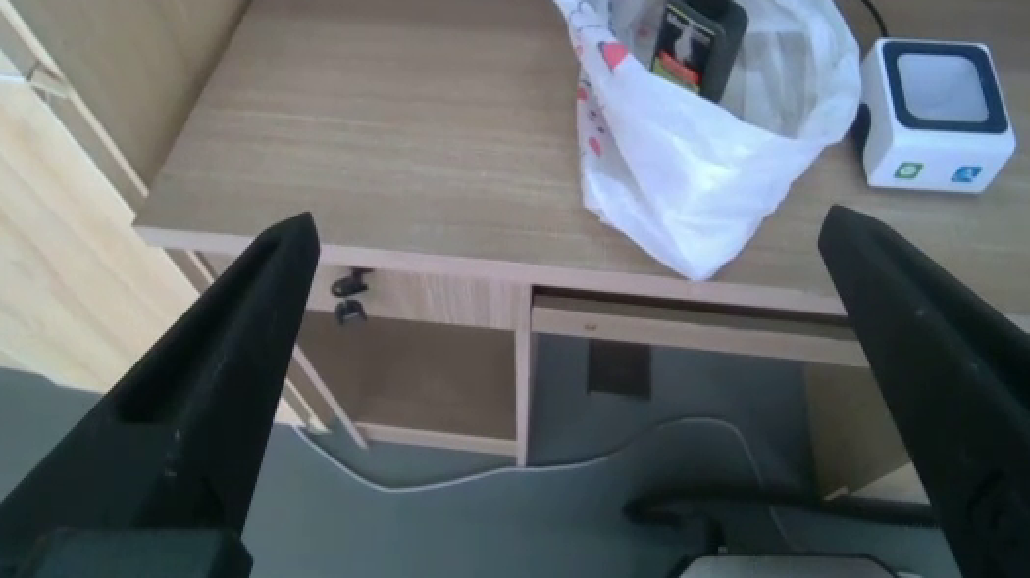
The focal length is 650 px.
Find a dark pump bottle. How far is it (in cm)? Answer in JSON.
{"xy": [705, 16], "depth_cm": 50.6}
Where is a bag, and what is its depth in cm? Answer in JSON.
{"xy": [691, 161], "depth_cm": 42.8}
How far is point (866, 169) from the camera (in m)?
0.537
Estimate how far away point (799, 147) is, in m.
0.428
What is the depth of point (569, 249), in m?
0.504
